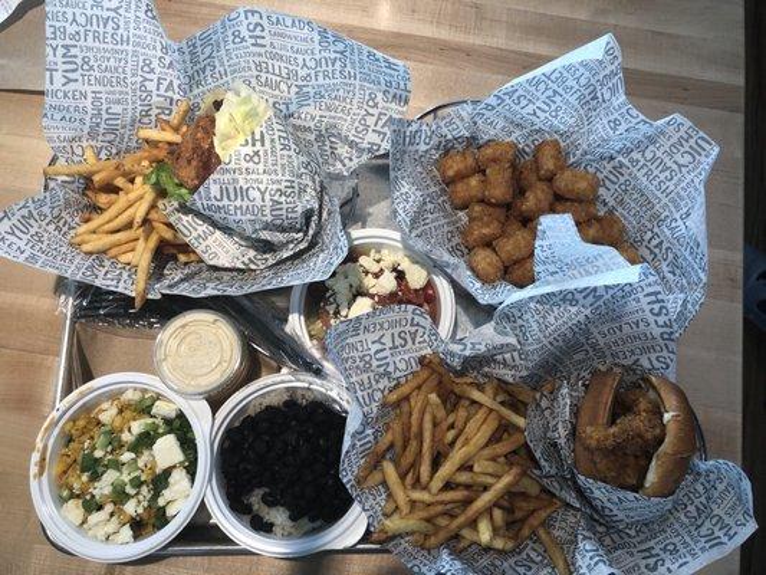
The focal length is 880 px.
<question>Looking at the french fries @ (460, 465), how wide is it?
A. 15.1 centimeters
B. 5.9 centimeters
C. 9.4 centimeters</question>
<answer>A</answer>
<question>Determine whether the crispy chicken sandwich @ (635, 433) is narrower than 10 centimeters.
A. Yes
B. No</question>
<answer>A</answer>
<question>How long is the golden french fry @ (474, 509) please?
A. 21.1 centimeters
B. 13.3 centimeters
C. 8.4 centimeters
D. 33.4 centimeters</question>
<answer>C</answer>
